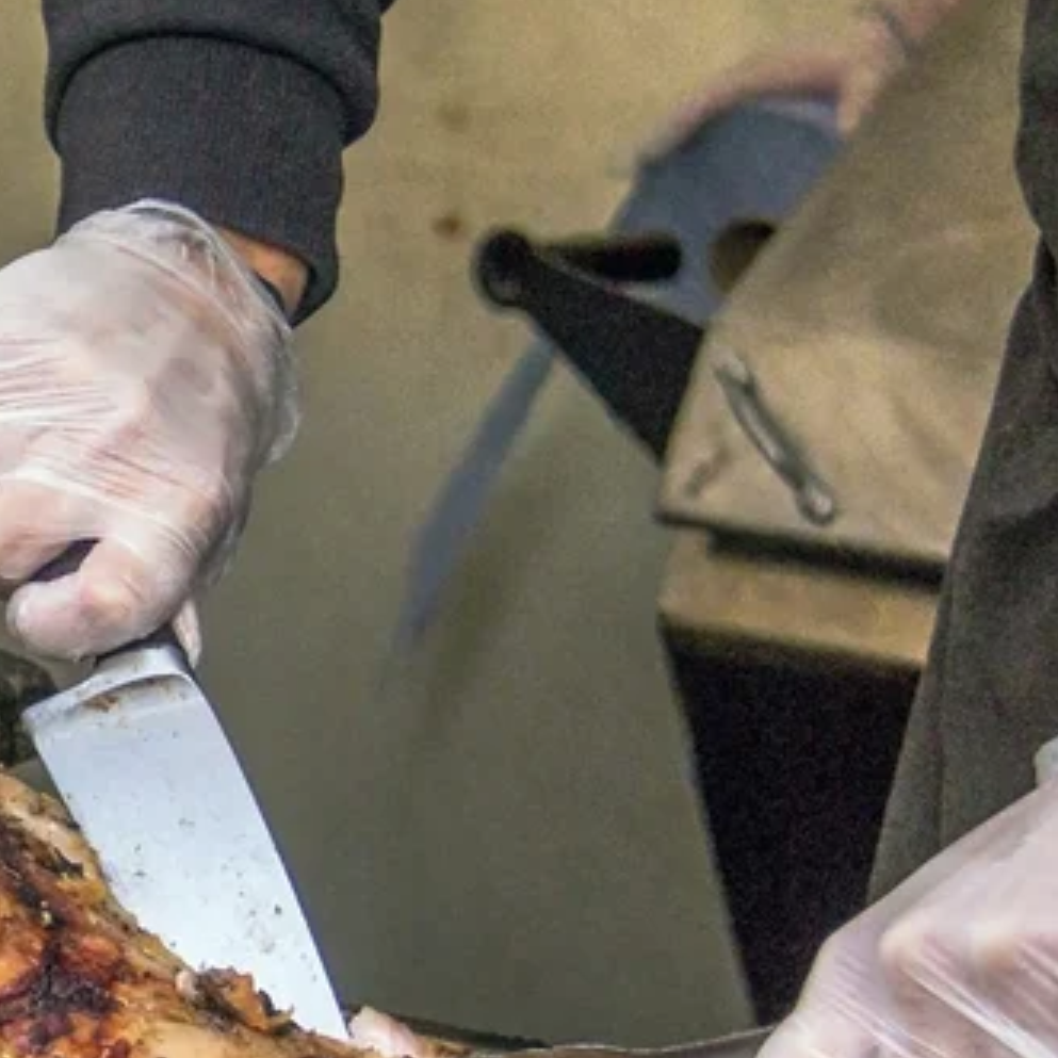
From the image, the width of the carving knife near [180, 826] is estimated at 1.5 inches.
